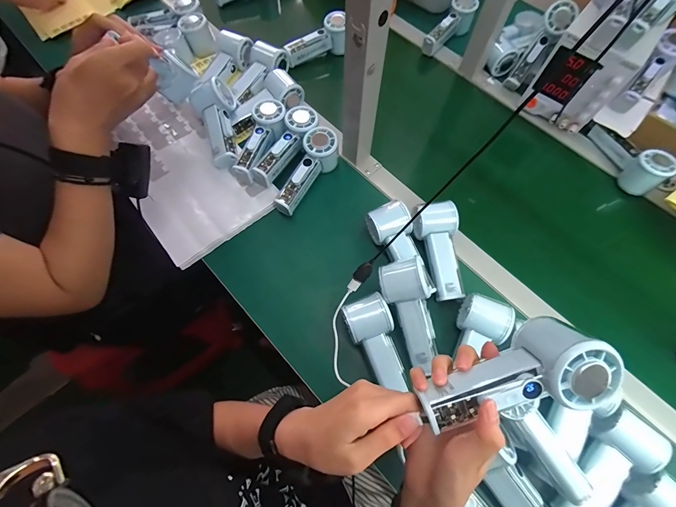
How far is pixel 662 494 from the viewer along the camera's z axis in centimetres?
34.6

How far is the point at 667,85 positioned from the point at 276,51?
77.0 centimetres

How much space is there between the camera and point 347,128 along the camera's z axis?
19.69 inches

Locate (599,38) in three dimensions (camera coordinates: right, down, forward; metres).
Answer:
(0.408, -0.335, 0.455)

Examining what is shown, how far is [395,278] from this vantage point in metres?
0.399

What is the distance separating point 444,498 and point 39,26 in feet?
4.013

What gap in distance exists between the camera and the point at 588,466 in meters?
0.369

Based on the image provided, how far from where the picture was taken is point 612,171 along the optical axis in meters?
0.553

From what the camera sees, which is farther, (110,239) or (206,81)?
(206,81)

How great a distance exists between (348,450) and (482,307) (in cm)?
25.6

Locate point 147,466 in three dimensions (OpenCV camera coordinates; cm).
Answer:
(-15.6, 17.5, 26.0)

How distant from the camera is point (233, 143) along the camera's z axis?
535 millimetres

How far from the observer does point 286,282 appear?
0.561 metres

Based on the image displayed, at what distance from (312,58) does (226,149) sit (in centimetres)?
32.3

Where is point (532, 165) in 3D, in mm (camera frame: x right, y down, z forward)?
(450, -204, 687)

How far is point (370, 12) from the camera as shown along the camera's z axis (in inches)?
12.54

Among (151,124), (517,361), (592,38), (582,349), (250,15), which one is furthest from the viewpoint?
(250,15)

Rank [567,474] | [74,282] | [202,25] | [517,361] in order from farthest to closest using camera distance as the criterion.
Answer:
[202,25], [74,282], [567,474], [517,361]

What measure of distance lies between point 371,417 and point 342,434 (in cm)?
2.6

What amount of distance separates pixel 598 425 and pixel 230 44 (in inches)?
33.66

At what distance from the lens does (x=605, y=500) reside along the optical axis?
348mm

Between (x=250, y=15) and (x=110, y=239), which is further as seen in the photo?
(x=250, y=15)

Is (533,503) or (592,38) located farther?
(592,38)
